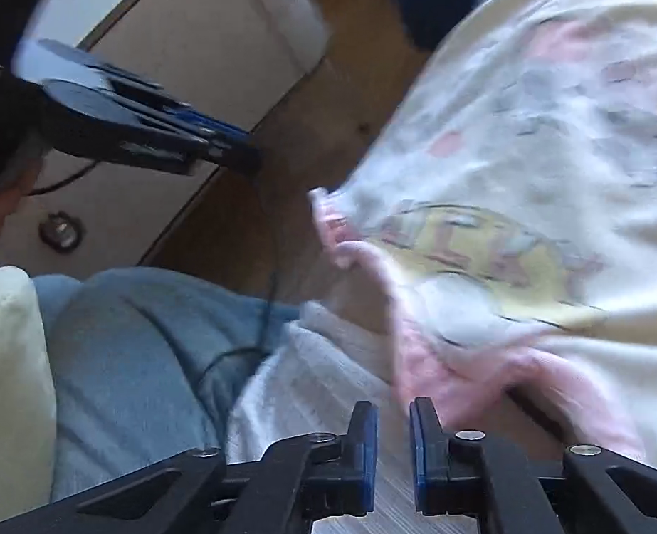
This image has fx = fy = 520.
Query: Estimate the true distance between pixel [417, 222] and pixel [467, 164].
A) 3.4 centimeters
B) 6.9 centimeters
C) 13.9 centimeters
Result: A
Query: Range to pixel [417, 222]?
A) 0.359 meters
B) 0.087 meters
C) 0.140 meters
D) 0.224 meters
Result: D
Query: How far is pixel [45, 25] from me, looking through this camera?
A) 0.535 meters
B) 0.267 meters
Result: A
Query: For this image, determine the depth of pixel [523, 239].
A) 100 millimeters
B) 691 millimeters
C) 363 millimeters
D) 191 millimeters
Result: D
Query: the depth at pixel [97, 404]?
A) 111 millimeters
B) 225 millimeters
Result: B
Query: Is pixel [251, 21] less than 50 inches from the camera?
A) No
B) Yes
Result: B
